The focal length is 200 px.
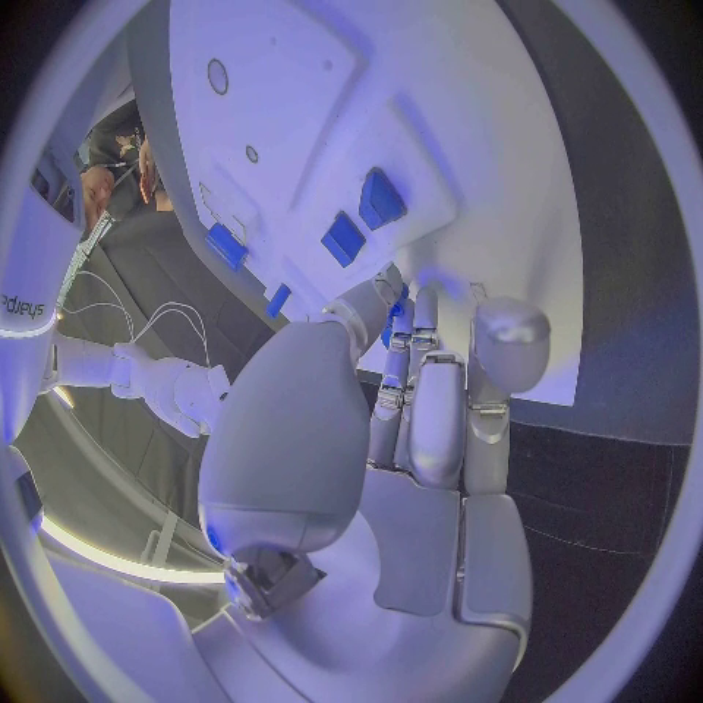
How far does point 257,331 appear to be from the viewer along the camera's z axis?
1.284 m

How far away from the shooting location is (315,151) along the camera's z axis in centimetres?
9.2

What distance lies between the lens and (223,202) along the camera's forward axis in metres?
0.179

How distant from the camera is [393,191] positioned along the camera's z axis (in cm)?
8.5

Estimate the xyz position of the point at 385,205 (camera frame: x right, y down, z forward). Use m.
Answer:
(0.015, -0.056, 0.084)

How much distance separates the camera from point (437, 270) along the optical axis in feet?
0.379

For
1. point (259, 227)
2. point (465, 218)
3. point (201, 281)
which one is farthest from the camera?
point (201, 281)

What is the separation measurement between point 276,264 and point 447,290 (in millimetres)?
213

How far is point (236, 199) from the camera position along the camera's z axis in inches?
6.45

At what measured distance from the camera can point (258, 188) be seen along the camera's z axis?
0.140 m

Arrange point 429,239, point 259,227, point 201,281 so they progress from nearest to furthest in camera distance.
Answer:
1. point 429,239
2. point 259,227
3. point 201,281

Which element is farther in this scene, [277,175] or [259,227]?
[259,227]

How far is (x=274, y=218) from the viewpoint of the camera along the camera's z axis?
0.167m

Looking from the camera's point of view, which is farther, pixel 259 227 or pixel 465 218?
pixel 259 227

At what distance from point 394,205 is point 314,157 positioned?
0.188 ft

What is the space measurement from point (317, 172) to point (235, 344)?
1.389 meters

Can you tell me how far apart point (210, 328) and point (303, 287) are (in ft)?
3.978

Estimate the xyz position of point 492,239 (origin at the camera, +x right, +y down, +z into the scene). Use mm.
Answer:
(68, -45, 78)

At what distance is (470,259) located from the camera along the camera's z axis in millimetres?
95

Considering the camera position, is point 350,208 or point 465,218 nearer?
point 465,218

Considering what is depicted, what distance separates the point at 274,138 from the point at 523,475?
0.823 meters

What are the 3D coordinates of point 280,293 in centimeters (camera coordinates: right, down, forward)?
(-10.4, -6.7, 26.6)

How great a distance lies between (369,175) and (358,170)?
11 millimetres
